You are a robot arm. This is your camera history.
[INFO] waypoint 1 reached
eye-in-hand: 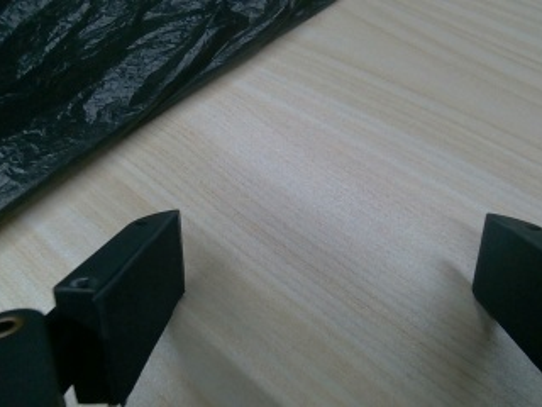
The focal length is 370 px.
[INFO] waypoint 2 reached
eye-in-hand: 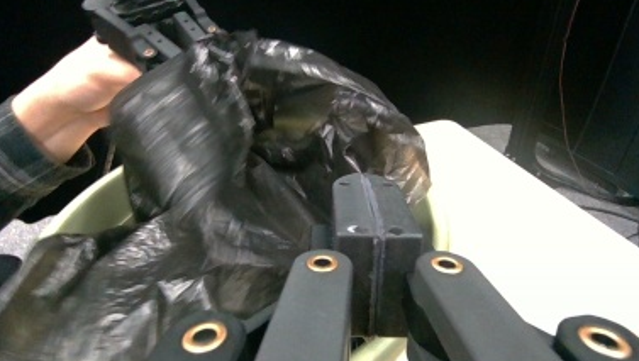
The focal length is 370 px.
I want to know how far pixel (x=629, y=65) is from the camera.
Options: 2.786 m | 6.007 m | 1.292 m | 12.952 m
1.292 m
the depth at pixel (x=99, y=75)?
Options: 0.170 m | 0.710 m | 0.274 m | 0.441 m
0.274 m
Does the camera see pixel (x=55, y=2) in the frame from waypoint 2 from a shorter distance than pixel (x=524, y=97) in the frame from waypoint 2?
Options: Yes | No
Yes
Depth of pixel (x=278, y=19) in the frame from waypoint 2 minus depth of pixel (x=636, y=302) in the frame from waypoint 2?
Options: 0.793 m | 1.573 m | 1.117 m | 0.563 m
0.793 m
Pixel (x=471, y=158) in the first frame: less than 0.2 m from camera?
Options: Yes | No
Yes
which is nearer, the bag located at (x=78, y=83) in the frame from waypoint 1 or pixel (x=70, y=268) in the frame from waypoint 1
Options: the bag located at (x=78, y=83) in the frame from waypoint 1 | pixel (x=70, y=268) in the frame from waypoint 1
pixel (x=70, y=268) in the frame from waypoint 1
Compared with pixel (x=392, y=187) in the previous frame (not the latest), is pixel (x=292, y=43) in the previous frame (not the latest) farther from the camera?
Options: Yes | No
Yes
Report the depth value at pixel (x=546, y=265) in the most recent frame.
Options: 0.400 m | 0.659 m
0.400 m
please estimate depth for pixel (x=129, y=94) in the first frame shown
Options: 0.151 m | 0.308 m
0.151 m
